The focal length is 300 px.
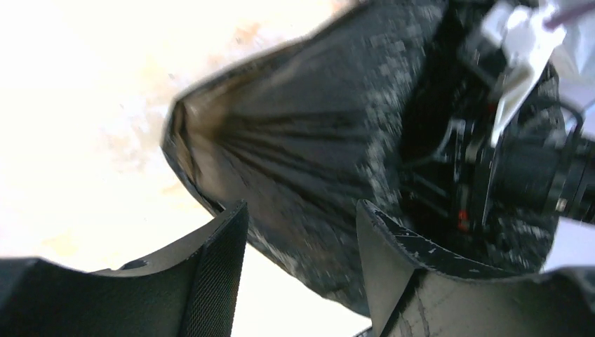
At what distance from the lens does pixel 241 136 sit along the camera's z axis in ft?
0.680

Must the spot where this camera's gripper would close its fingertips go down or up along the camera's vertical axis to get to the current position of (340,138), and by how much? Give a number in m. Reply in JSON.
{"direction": "up", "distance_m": 0.036}

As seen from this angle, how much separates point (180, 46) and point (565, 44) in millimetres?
440

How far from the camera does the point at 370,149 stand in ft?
0.550

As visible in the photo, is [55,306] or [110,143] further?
[110,143]

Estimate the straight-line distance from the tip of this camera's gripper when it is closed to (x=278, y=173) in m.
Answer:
0.051

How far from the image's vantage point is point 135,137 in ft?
1.073

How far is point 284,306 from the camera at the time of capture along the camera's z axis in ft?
1.293

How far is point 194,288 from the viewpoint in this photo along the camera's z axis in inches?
2.86

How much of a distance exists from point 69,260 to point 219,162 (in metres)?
0.204

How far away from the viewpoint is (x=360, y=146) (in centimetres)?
16.9

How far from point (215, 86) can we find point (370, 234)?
0.155 meters

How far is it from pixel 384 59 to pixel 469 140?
3.58 inches

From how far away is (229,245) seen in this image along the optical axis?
10.6 cm

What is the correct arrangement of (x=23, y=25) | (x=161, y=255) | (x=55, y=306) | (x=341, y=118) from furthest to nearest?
1. (x=23, y=25)
2. (x=341, y=118)
3. (x=161, y=255)
4. (x=55, y=306)

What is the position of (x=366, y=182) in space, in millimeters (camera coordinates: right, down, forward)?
(36, 8, 169)

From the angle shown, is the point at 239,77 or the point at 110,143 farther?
the point at 110,143

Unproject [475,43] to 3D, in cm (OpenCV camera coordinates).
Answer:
(10.2, -7.4, 17.8)

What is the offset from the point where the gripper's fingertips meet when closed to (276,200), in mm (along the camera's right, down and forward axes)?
(-17, 2, 49)

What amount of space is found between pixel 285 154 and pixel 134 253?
9.09 inches

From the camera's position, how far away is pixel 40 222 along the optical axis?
0.282 metres

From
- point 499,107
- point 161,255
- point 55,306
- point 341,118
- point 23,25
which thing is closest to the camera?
point 55,306

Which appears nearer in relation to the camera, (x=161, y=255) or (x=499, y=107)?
(x=161, y=255)

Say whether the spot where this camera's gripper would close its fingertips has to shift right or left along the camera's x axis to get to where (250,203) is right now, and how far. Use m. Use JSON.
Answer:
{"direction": "left", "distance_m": 0.036}

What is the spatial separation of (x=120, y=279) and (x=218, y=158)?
0.588ft

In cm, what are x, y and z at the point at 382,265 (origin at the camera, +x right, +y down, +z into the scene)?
(2.6, 3.1, 9.8)

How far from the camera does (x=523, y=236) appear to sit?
0.248m
